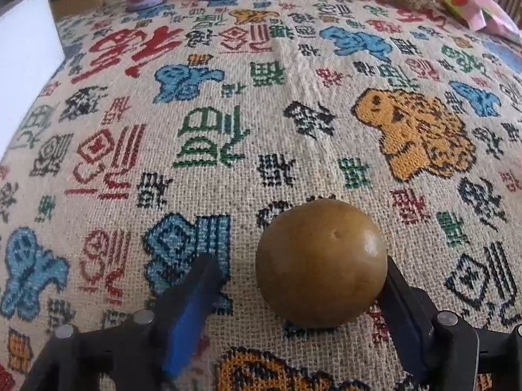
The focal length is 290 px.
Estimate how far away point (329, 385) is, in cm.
9.5
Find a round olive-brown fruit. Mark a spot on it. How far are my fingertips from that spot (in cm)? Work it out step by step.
Where the fingertips would meet: pixel (294, 260), depth ≈ 13.1 cm
Round olive-brown fruit: pixel (321, 256), depth ≈ 8.6 cm
Forward = object depth - fingertip depth = 8.6 - 13.1 = -4.5 cm
Right of the fingertips ≈ 0.8 cm
Down from the fingertips ≈ -1.3 cm
Distance = sqrt(forward^2 + right^2 + down^2) = sqrt((-4.5)^2 + 0.8^2 + (-1.3)^2) = 4.8 cm
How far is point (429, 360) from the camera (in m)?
0.06
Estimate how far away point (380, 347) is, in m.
0.10
